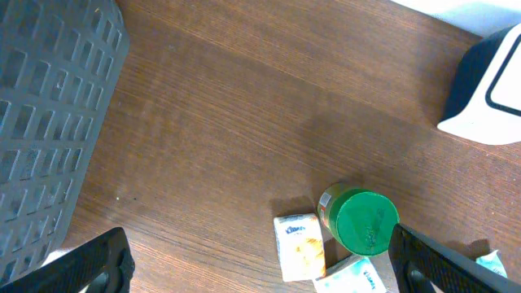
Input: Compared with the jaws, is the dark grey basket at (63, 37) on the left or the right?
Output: left
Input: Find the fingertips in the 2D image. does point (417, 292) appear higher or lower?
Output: lower
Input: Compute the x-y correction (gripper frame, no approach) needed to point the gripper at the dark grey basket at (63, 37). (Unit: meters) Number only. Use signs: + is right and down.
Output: (-0.163, -0.059)
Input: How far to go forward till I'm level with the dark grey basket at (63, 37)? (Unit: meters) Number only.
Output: 0.164
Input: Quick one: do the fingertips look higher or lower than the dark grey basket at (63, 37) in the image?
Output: lower
